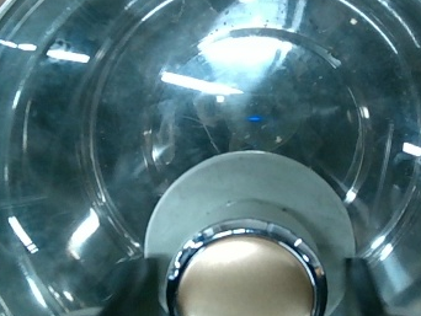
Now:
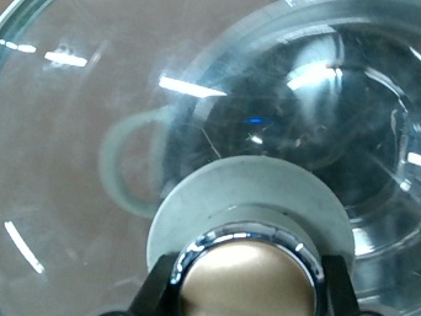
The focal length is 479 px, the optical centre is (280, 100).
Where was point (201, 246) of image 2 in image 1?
moved
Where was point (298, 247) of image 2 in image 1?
moved
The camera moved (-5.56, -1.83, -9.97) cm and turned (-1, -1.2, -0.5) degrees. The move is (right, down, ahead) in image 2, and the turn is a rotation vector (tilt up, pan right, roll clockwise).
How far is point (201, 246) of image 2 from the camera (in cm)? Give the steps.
In image 1: it moved, so can't triangulate
Depth by eye ≈ 13.5 cm
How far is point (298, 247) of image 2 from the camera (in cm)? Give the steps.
In image 1: it moved, so can't triangulate
Depth by eye ≈ 13.6 cm
